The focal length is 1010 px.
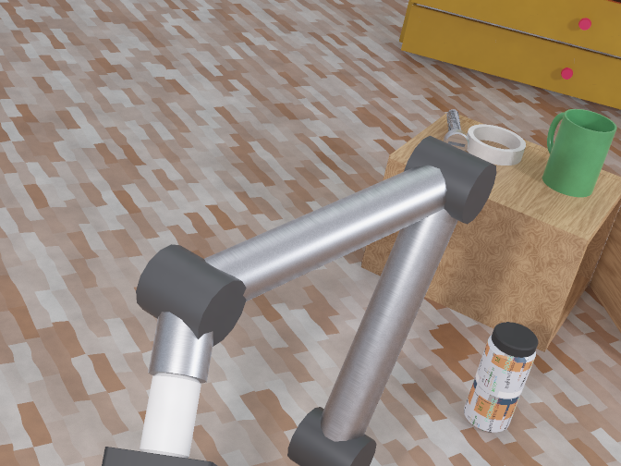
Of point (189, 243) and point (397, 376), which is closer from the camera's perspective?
point (397, 376)

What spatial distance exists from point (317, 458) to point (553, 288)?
0.568 meters

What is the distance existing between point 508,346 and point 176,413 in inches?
22.39

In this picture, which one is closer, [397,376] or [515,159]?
[397,376]

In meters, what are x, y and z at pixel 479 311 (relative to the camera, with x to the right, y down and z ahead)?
(0.255, 0.118, 1.533)

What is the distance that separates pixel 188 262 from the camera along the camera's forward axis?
2.753 ft

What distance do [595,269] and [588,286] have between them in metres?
0.034

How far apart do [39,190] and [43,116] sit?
0.273 metres

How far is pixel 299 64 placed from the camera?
229.6cm

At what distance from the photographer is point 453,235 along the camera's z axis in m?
1.505

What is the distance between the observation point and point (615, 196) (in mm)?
1542

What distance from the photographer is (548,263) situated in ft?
4.745

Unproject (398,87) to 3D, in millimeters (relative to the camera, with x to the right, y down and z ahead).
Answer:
(199, -329, 2288)

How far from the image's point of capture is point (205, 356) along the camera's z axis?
828mm

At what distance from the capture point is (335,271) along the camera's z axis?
1585mm

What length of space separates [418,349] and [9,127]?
845 millimetres

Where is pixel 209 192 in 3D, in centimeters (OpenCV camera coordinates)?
(-17.3, -6.9, 172.1)

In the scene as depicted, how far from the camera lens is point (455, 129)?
5.087ft

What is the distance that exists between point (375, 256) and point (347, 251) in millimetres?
681

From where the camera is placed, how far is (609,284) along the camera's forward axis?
5.342 feet
